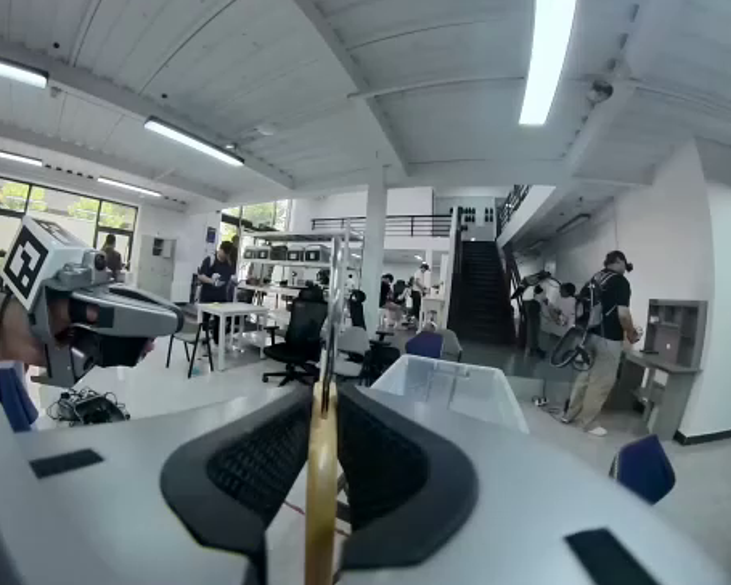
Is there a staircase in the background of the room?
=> Yes, a dark staircase leads up at the back of the room.
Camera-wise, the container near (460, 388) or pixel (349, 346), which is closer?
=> the container near (460, 388)
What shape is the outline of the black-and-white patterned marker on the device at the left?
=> The marker has a square outline.
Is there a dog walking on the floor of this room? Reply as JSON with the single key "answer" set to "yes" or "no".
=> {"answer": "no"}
